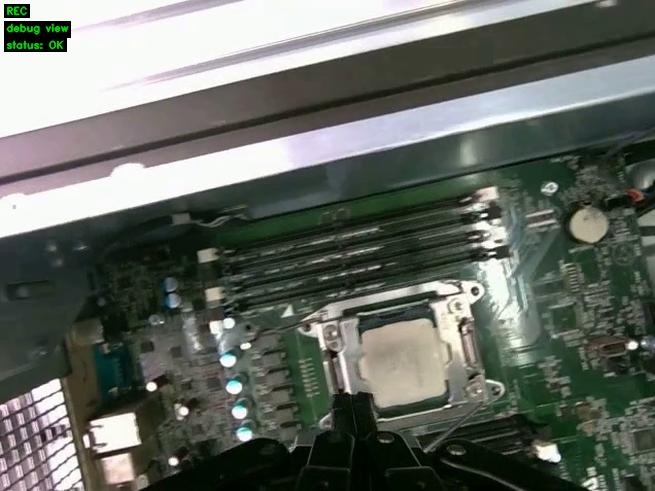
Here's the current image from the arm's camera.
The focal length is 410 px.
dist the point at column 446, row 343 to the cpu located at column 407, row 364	2.4 centimetres
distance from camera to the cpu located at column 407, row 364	22.0 centimetres
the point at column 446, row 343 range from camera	22.1 centimetres
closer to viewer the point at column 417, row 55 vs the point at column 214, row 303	the point at column 417, row 55
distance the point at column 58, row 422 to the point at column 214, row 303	9.0 centimetres
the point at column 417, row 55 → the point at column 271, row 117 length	3.0 centimetres
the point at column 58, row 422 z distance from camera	18.8 centimetres
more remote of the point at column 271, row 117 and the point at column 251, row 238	the point at column 251, row 238
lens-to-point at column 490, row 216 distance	21.5 centimetres
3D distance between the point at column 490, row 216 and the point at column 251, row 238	13.0 centimetres
